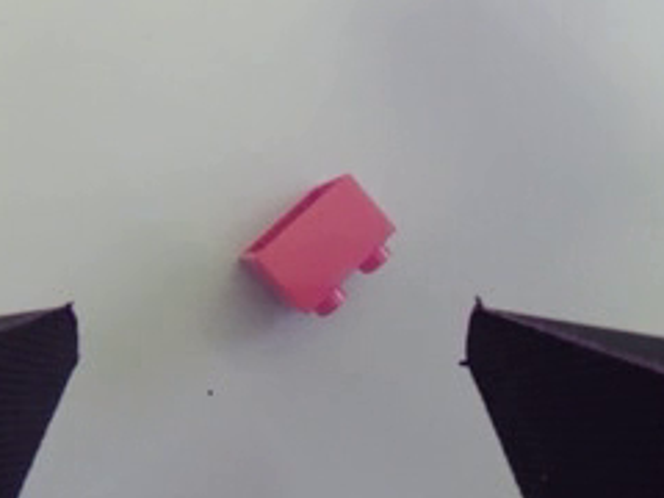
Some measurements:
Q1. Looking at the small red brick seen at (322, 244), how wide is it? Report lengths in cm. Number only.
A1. 2.2

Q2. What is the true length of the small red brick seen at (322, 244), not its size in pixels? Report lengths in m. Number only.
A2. 0.034

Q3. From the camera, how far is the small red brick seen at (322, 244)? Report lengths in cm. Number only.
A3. 14.9

